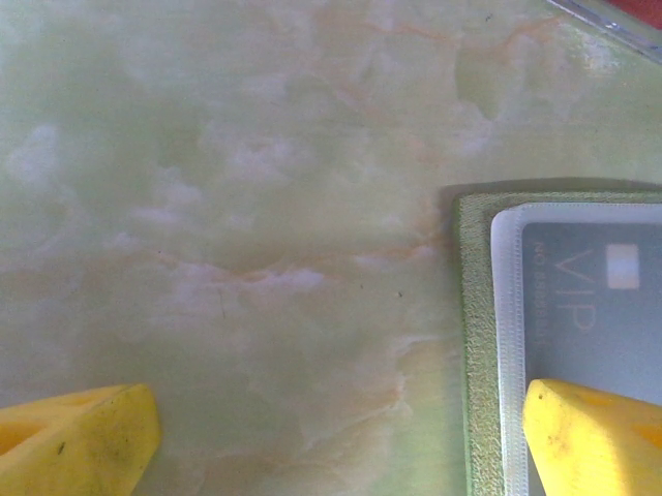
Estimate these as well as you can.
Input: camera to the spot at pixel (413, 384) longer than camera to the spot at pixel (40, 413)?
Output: Yes
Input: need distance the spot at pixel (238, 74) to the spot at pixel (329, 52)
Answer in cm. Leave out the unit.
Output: 2.4
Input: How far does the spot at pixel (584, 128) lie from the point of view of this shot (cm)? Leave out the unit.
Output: 11.4
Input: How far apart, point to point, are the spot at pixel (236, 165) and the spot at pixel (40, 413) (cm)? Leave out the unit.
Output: 6.3
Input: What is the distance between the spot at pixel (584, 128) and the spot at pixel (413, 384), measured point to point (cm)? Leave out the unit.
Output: 8.6
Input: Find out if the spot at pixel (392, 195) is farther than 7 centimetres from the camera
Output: Yes
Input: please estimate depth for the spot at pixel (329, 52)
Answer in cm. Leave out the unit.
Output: 10.4
